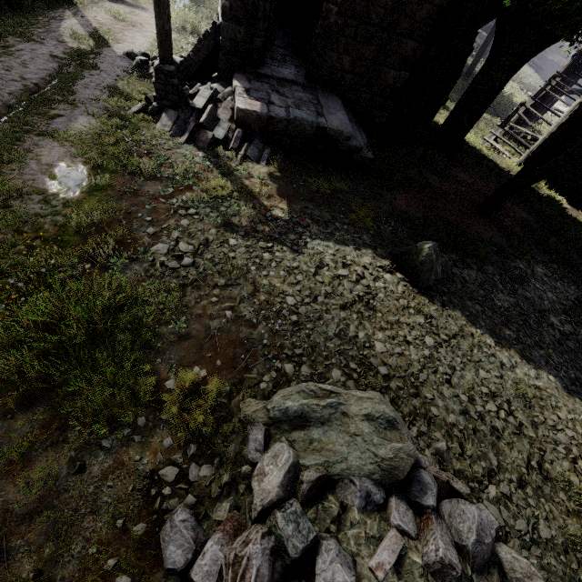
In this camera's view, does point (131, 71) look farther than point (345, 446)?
Yes

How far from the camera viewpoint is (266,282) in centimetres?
551

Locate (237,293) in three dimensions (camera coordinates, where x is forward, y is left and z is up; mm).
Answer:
(5203, 951, -41)

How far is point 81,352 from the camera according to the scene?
365 centimetres

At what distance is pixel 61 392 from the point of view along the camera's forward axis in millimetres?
3477

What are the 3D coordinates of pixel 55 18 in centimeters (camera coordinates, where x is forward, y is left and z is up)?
(980, 792, 918)

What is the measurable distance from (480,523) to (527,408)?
323 cm

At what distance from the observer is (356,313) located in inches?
225

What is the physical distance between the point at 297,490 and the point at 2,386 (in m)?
3.70

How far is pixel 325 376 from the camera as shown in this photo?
466cm

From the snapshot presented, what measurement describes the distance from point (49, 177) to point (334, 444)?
6836 millimetres

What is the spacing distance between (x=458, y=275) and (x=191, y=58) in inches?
394

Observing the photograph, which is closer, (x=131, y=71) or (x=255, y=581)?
(x=255, y=581)

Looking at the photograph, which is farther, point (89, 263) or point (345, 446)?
point (89, 263)

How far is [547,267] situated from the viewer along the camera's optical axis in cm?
938

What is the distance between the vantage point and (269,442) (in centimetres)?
375

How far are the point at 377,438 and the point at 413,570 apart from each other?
1.24 metres

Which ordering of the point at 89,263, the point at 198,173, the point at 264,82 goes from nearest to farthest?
1. the point at 89,263
2. the point at 198,173
3. the point at 264,82

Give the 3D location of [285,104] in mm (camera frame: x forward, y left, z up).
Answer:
(8508, 173, 5464)

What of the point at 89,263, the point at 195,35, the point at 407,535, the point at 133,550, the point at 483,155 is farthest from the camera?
the point at 483,155

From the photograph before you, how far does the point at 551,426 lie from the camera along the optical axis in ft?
18.0

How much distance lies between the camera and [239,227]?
20.6 ft

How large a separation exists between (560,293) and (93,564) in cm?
1183
